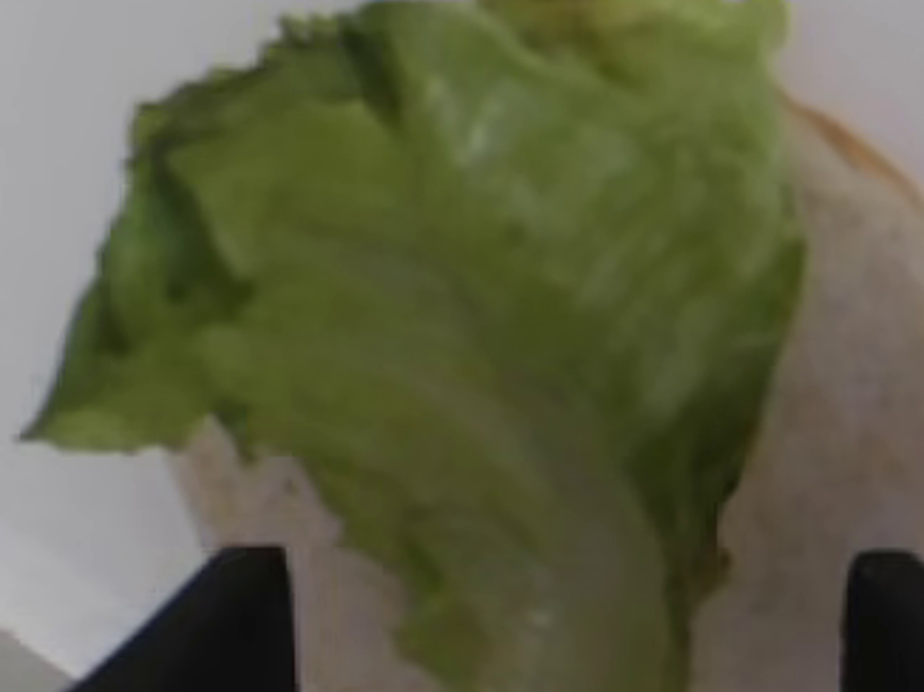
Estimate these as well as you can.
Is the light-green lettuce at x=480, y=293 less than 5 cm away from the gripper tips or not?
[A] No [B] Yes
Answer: B
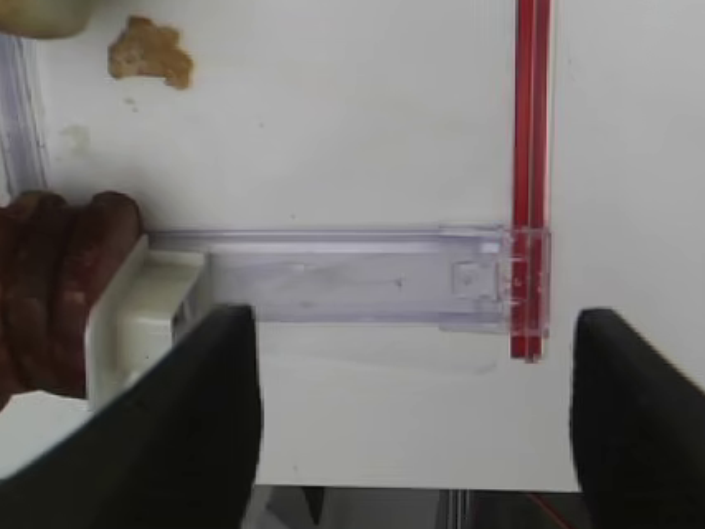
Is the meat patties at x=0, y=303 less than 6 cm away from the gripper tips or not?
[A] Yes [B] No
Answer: B
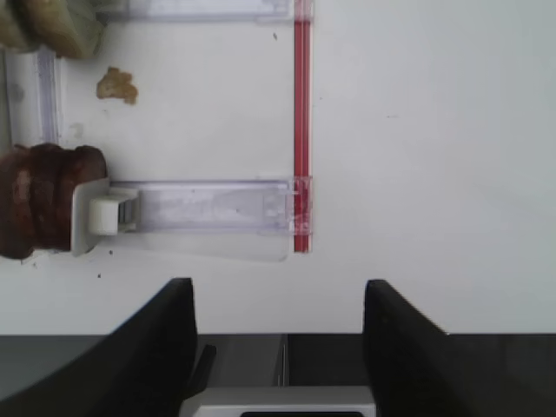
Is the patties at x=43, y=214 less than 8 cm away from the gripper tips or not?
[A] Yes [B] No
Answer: B
